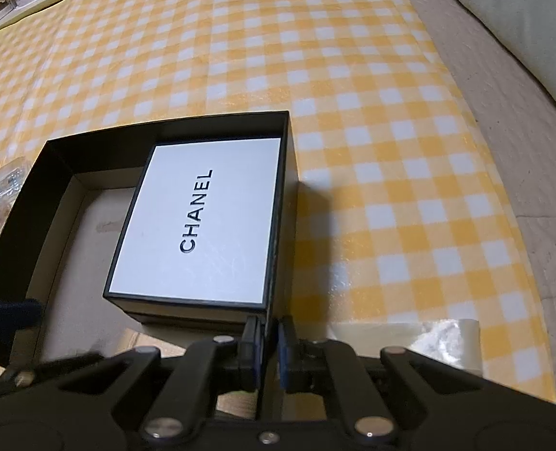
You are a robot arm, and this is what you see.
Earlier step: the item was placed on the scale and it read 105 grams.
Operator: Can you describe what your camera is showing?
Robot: A white-topped CHANEL box sits inside a larger open box on a checked tablecloth, with my dark gripper at the bottom of the view.
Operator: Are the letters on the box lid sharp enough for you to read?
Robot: Yes, they're clear and legible
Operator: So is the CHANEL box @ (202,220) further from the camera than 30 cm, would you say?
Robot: No.
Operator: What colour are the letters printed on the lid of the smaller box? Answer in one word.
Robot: Black
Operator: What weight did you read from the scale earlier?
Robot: 105 grams
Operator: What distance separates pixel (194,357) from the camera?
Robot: ~8.3 cm.
